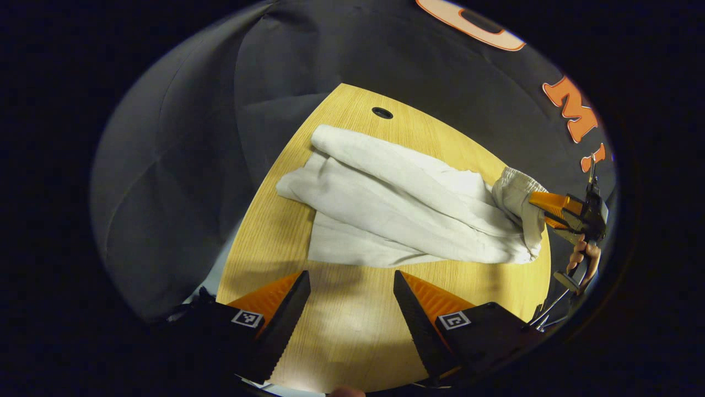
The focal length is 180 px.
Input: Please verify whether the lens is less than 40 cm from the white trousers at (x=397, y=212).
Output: Yep
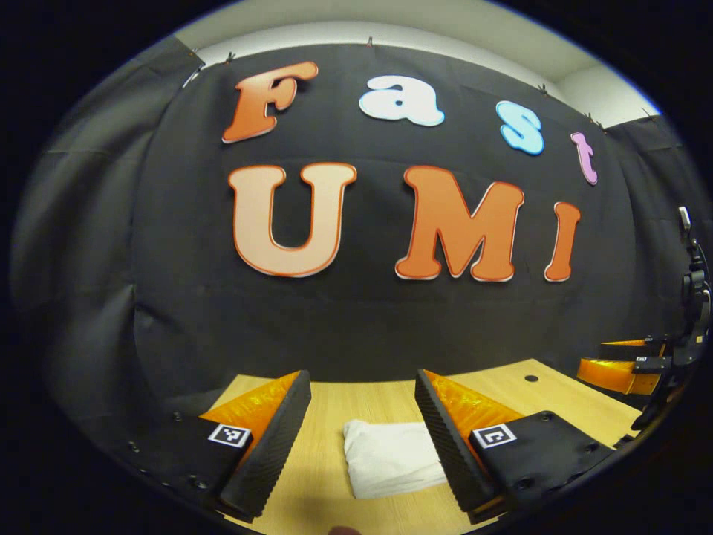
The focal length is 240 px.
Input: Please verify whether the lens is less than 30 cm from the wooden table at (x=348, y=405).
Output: Nope
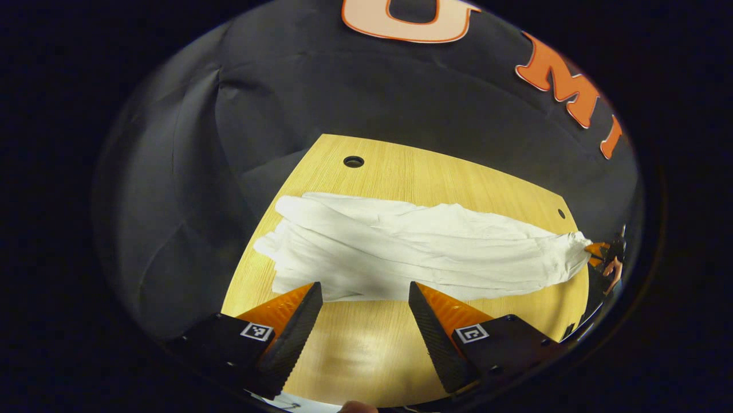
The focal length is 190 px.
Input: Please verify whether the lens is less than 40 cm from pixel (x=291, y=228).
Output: Yep
